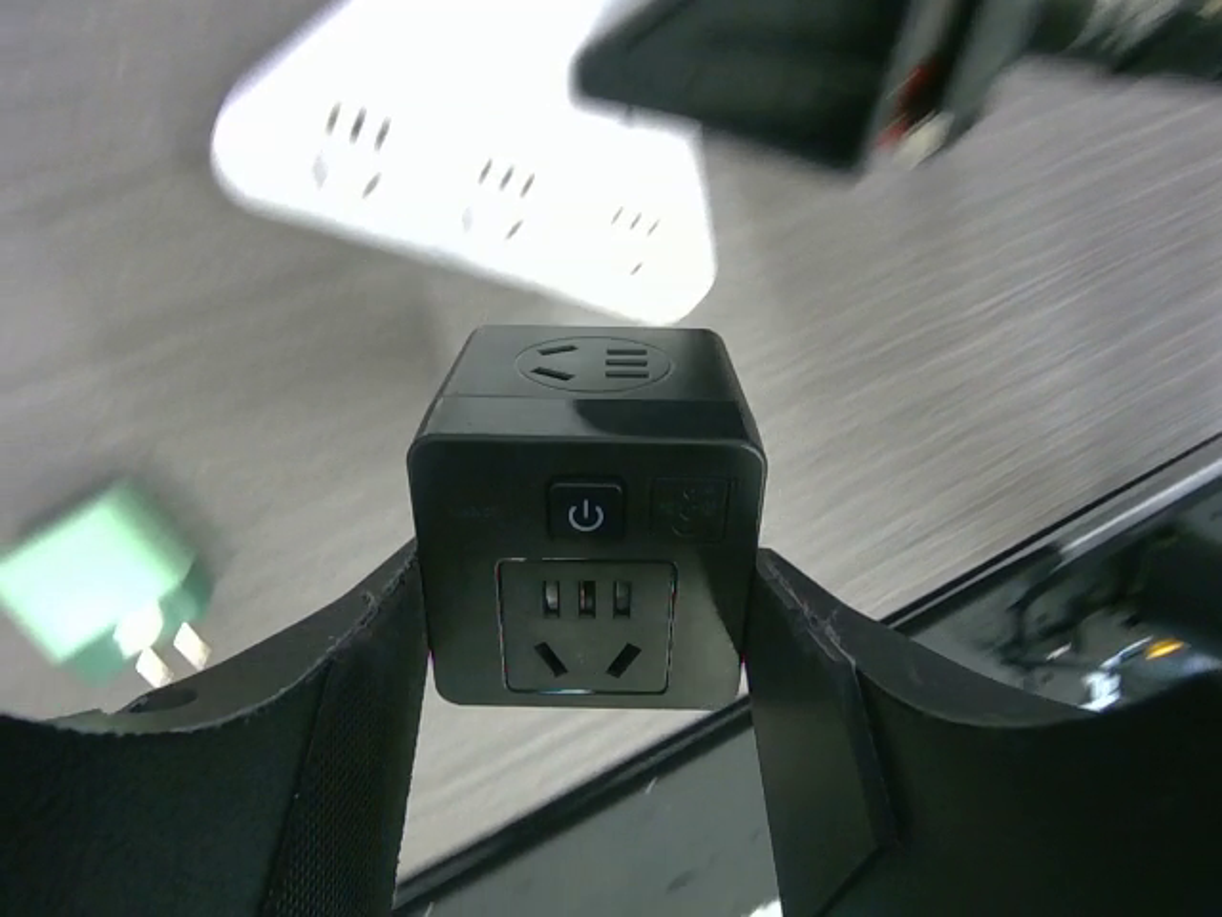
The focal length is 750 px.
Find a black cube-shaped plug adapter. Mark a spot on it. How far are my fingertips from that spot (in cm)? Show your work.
Where the fingertips would meet: pixel (595, 554), depth ≈ 14.9 cm
Black cube-shaped plug adapter: pixel (587, 459), depth ≈ 11.7 cm
Ahead = object depth - fingertip depth = 11.7 - 14.9 = -3.2 cm
Right of the fingertips ≈ -0.1 cm
Down from the fingertips ≈ -1.9 cm
Distance = sqrt(ahead^2 + right^2 + down^2) = sqrt((-3.2)^2 + (-0.1)^2 + (-1.9)^2) = 3.7 cm
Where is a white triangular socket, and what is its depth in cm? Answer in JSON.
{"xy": [422, 128], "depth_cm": 20.7}
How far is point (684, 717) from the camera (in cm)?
34.1
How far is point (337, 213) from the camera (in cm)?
20.6
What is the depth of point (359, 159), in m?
0.204
